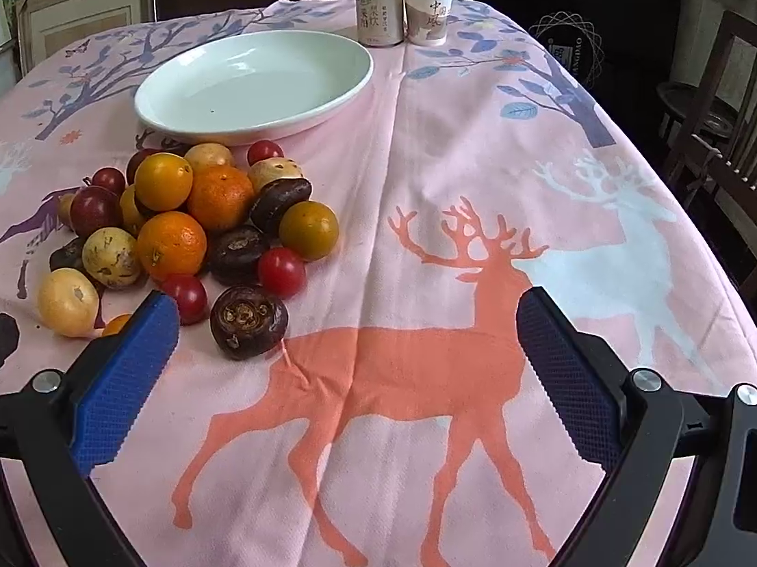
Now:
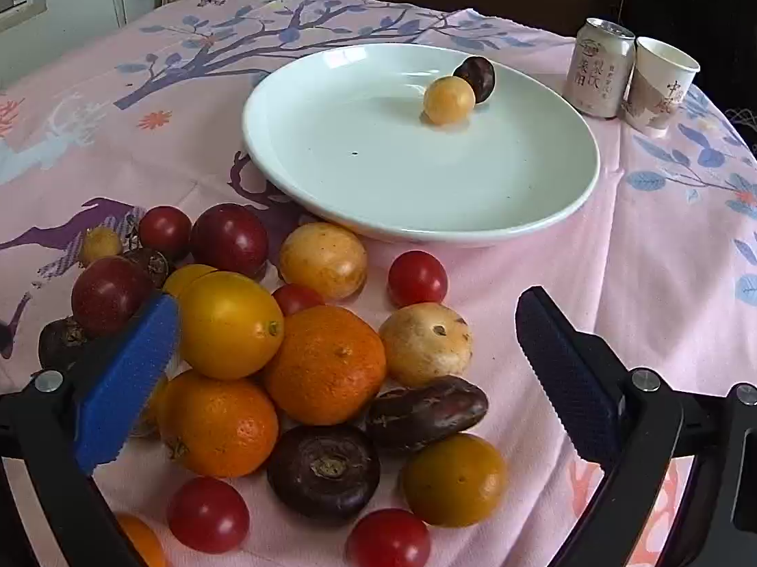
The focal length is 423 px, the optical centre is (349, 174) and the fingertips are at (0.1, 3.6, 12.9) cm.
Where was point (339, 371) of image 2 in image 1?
[226, 187]
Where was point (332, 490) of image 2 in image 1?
[243, 253]
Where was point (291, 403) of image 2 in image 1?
[207, 213]
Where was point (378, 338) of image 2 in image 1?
[245, 176]
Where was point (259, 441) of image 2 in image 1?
[197, 243]
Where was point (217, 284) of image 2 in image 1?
[153, 158]
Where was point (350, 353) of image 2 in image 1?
[229, 177]
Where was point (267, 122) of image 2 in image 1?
[151, 107]
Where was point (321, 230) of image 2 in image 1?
[202, 145]
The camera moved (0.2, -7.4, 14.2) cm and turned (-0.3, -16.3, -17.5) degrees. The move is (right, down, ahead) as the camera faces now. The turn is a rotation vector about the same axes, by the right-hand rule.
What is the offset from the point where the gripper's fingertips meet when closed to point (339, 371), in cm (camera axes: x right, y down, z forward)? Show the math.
Match in image 1: (226, 187)
Lens distortion: too large to triangulate
Depth by eye ≈ 13.5 cm
Right of the camera ≈ -0.4 cm
Down from the camera ≈ 6.8 cm
From the fingertips = (right, down, depth) - fingertips = (-0.4, 6.8, 13.5) - (0.1, 3.6, 12.9) = (-0.5, 3.2, 0.6) cm
Between the fingers? no
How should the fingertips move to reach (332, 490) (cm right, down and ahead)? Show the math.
Match in image 1: (243, 253)
Lens distortion: too large to triangulate
Depth by eye ≈ 11.7 cm
Right of the camera ≈ -0.6 cm
Down from the camera ≈ 11.0 cm
From the fingertips = (right, down, depth) - fingertips = (-0.6, 11.0, 11.7) - (0.1, 3.6, 12.9) = (-0.7, 7.4, -1.2) cm
Between the fingers? no
